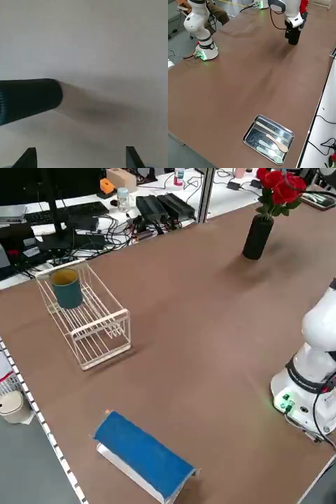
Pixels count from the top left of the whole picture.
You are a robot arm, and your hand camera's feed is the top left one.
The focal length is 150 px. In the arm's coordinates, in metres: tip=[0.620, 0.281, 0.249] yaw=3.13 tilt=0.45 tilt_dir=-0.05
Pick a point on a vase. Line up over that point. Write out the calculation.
Vase: at (23, 100)
Spot straight below the gripper: (131, 106)
Gap right in the picture ≈ -0.207 m
Gap up in the picture ≈ 0.026 m
Picture right, in the arm's axes = (cos(yaw), sin(yaw)) = (cos(3.13), sin(3.13)) = (-1.000, 0.012)
Picture up, in the arm's axes = (-sin(yaw), cos(yaw)) = (-0.012, -1.000)
Move = gap right · picture right + gap up · picture up = -0.207 · (-1.000, 0.012) + 0.026 · (-0.012, -1.000) = (0.207, -0.028) m
Target = tip + move = (0.620, 0.281) + (0.207, -0.028) = (0.827, 0.253) m
Distance to move = √(0.207² + (-0.028)²) = 0.209 m
Already lined up (within 0.02 m)? 0.209 ≥ 0.02, so no
